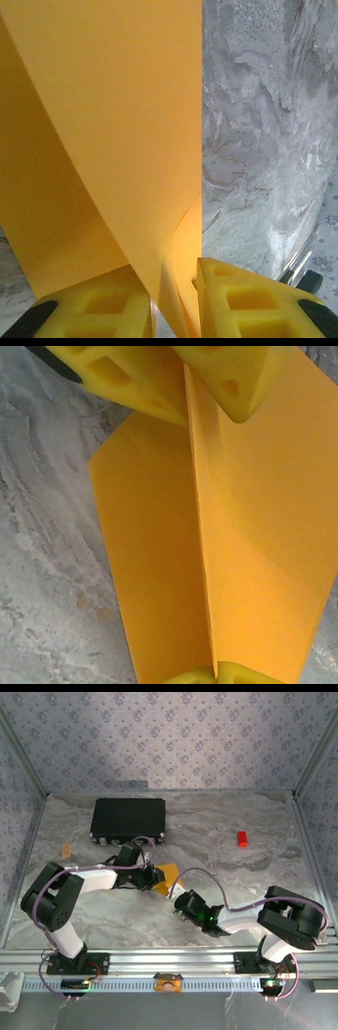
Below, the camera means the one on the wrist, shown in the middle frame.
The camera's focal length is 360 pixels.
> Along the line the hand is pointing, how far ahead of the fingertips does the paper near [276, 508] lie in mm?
About 59 mm
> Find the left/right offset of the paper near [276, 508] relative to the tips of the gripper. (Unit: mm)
23 mm to the right
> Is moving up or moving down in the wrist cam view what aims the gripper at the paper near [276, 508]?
Up
